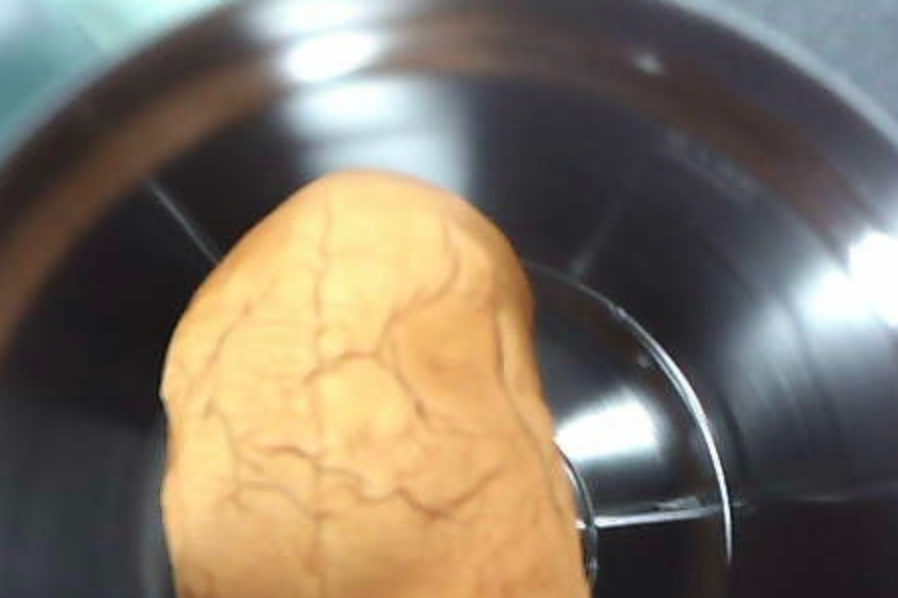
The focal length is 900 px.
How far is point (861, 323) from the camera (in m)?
0.131
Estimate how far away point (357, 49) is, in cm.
12.3
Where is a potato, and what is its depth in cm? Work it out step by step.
Location: (367, 529)
Opposite edges: (173, 569), (575, 501)
Size in the image = √((575 - 173)² + (569 - 501)²) = 408 px
Actual size ≈ 4.7 cm
Depth = focal length · actual size / size in the image = 900 · 4.7 / 408 = 10.4 cm
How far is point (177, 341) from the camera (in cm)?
11.2
